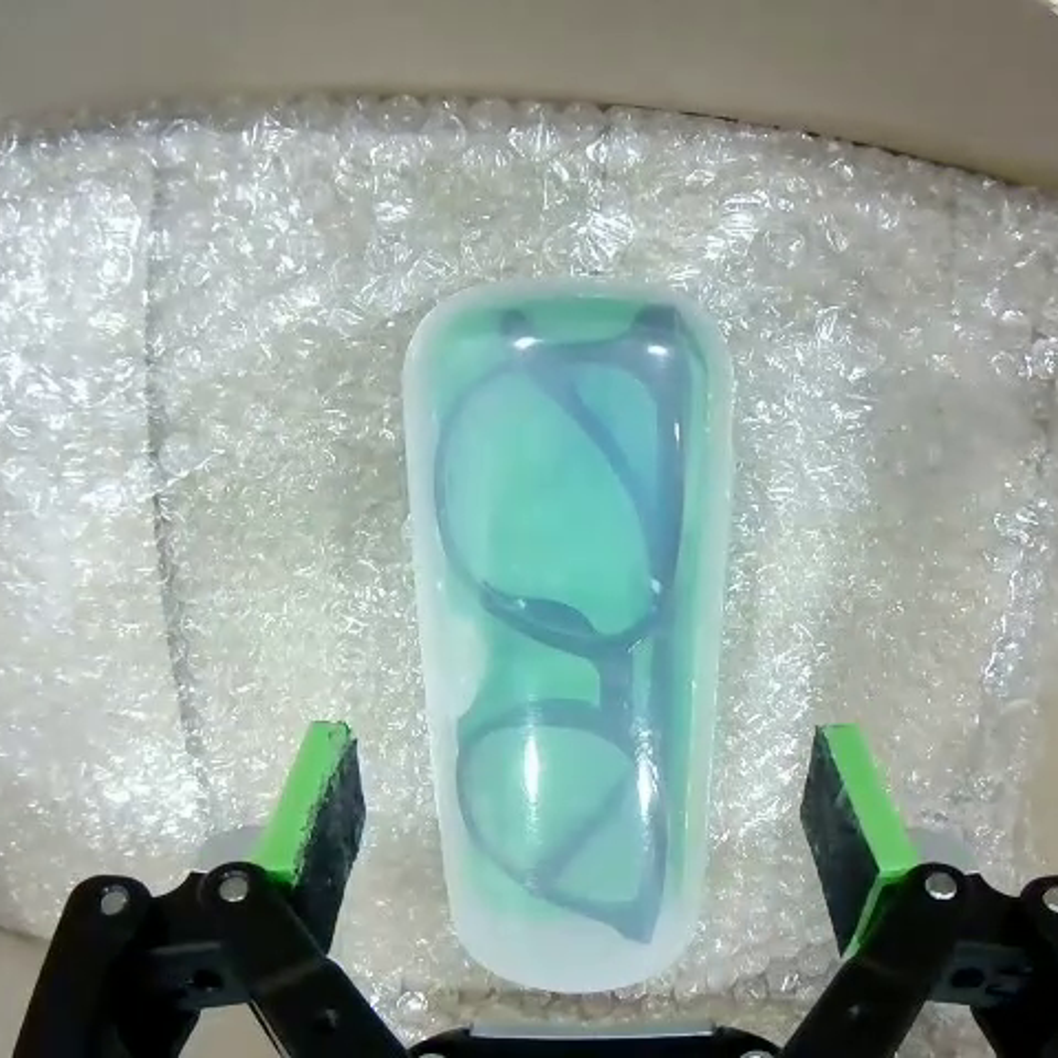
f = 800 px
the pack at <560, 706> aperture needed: 6.4 centimetres
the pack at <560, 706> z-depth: 16.0 centimetres
